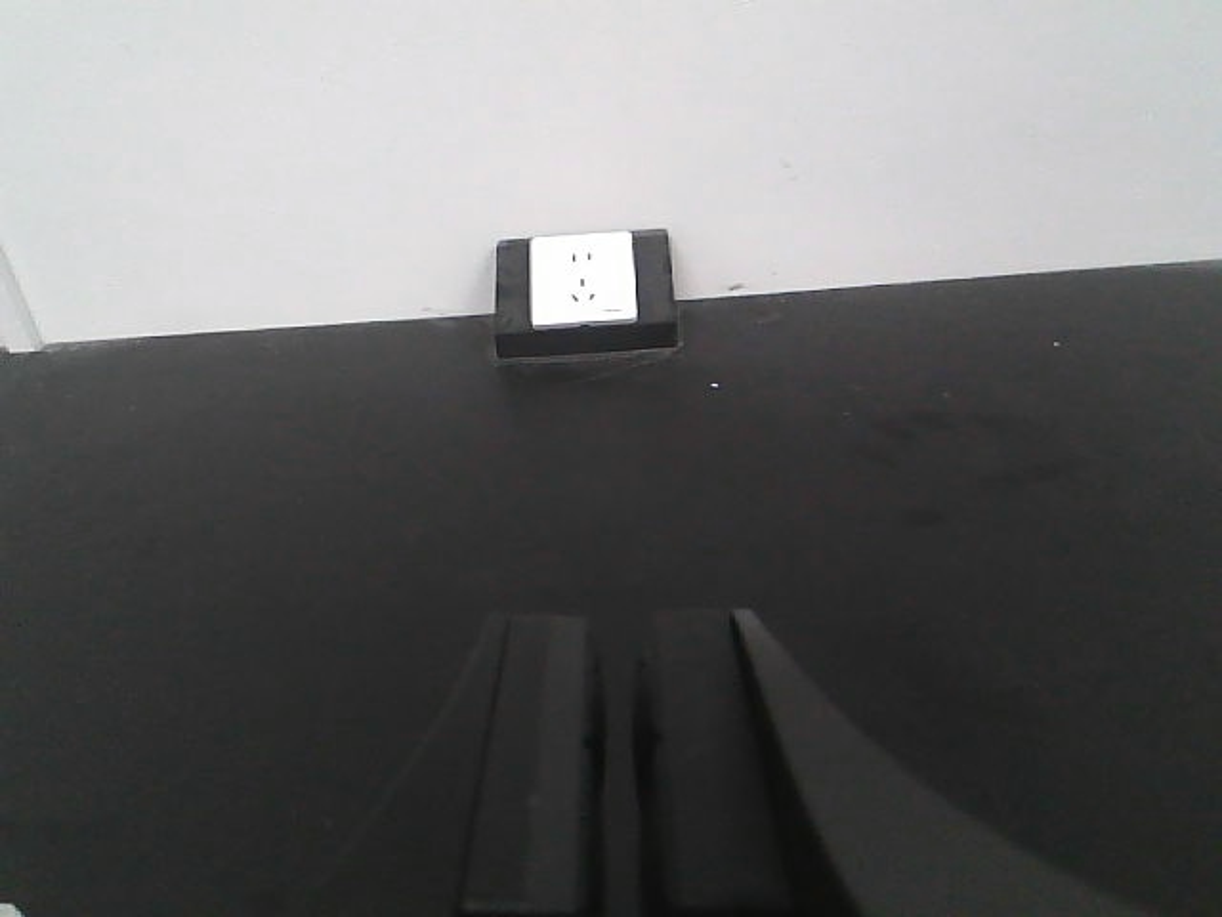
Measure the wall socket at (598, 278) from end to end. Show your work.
Actual size ≈ 8.4 cm
Edges: (532, 283), (635, 276)
Size in pixels = √((635 − 532)² + (283 − 276)²) = 103 px
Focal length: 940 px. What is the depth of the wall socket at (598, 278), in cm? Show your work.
Distance from the camera = focal length × actual size ÷ size in pixels = 940 × 8.4 ÷ 103 = 76.7 cm
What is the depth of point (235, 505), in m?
0.626
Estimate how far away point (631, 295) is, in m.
0.754
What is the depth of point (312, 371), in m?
0.772
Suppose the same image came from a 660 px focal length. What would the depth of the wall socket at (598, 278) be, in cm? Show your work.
Distance from the camera = focal length × actual size ÷ size in pixels = 660 × 8.4 ÷ 103 = 53.8 cm
